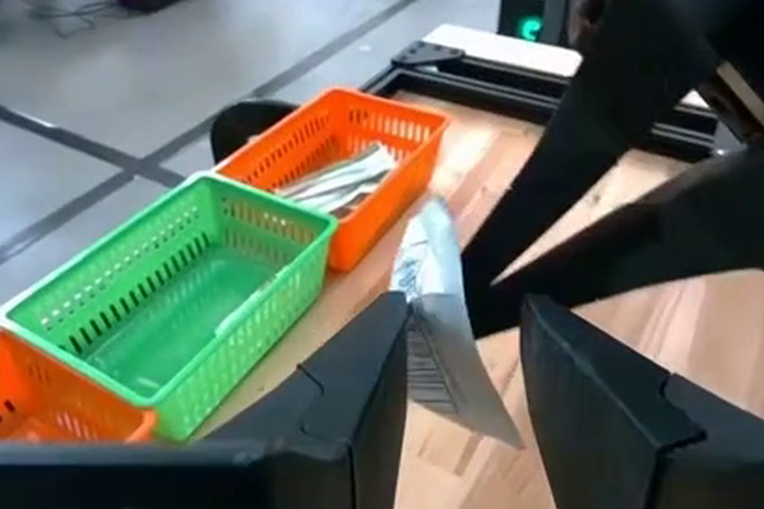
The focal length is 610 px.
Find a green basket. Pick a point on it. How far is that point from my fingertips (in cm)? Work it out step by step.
Where the fingertips would meet: pixel (473, 330), depth ≈ 11.0 cm
Green basket: pixel (161, 313), depth ≈ 37.6 cm
Forward = object depth - fingertip depth = 37.6 - 11.0 = 26.6 cm
Right of the fingertips ≈ -16.9 cm
Down from the fingertips ≈ 3.6 cm
Total distance = √(forward² + right² + down²) = √(26.6² + (-16.9)² + 3.6²) = 31.7 cm
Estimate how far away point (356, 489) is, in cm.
6.1
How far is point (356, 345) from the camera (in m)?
0.083
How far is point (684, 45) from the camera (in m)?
0.091
